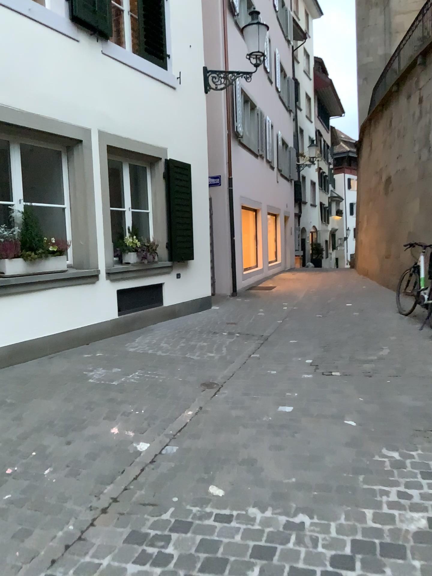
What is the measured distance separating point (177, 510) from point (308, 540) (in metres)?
0.65

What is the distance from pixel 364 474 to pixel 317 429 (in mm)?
624

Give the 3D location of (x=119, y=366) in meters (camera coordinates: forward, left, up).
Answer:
(4.69, 0.94, -0.84)

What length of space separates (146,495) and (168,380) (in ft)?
6.18

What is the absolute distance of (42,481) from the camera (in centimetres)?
261

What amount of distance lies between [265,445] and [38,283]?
311 cm

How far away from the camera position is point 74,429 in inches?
128

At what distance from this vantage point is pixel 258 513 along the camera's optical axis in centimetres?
222

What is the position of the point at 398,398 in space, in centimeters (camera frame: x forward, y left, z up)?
(353, -136, -86)

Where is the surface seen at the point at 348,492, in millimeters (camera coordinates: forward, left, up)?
(2322, -652, -1029)

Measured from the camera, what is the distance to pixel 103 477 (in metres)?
2.65

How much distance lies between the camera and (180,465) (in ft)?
9.02

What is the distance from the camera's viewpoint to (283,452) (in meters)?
2.82

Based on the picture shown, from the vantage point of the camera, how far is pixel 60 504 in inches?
94.5

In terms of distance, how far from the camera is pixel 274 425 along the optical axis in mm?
3230

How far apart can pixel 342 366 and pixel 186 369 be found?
1.48 m

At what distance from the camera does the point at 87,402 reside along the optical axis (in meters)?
3.73
